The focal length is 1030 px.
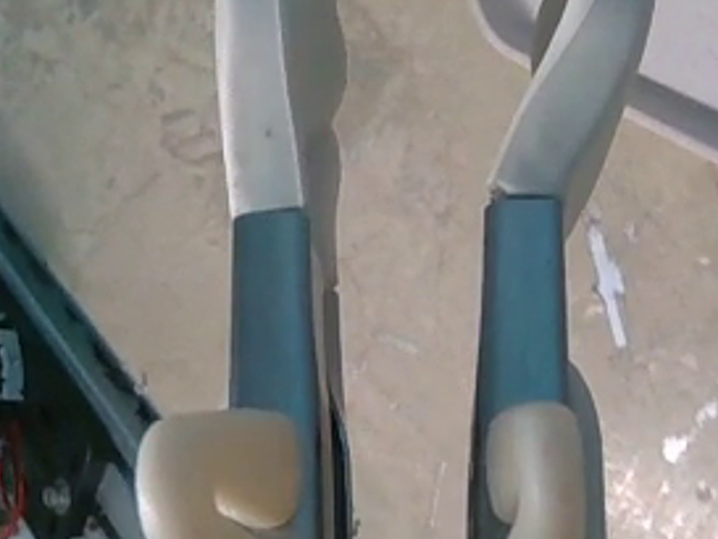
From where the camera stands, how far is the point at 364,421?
324mm

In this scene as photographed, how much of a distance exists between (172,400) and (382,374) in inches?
4.81

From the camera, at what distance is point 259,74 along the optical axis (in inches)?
3.79

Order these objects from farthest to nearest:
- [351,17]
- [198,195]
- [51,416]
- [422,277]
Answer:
[51,416] > [198,195] > [351,17] > [422,277]

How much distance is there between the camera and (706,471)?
0.234 m

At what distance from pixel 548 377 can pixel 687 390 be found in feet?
0.565

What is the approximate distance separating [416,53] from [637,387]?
0.127 m

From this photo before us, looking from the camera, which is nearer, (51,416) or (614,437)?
(614,437)

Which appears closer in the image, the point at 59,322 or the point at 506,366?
the point at 506,366

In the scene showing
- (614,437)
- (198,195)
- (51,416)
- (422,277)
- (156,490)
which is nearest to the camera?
(156,490)

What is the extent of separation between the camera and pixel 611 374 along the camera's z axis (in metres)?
0.256

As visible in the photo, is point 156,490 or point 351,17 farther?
point 351,17

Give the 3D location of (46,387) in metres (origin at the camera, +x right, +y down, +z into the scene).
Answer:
(-0.143, 0.055, 0.473)

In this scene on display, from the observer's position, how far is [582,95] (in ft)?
0.300

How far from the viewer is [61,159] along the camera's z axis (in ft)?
1.627

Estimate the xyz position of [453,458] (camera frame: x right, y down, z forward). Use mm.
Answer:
(27, 55, 293)

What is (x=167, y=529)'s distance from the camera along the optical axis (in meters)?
0.077

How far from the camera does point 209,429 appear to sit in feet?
0.267

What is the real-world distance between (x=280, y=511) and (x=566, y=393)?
25mm

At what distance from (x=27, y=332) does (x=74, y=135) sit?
95 millimetres

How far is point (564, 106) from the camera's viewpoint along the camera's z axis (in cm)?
9.1

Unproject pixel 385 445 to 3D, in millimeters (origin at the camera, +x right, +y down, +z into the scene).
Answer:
(8, 55, 315)

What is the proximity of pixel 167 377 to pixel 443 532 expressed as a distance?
0.159m
